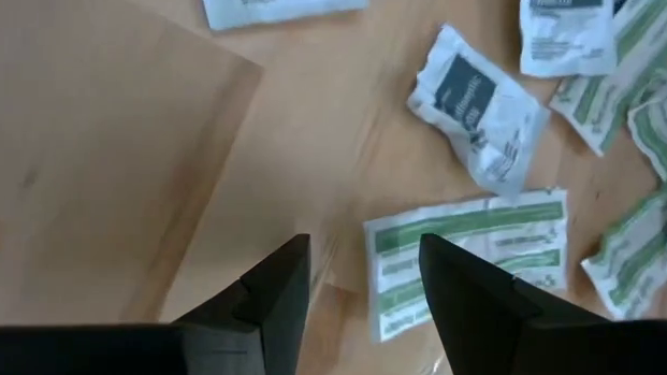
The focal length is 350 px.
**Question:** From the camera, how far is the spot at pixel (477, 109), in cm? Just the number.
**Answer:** 12.7

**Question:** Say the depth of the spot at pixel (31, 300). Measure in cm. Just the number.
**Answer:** 9.1

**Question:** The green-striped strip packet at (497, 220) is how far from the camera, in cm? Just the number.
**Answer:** 12.9

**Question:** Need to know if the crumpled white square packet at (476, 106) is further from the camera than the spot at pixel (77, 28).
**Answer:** Yes

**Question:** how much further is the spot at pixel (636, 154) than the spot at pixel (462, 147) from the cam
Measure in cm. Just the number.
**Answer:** 3.0

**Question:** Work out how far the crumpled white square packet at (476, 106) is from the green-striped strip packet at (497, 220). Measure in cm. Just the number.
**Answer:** 4.3

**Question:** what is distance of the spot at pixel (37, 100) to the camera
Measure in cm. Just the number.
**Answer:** 9.2

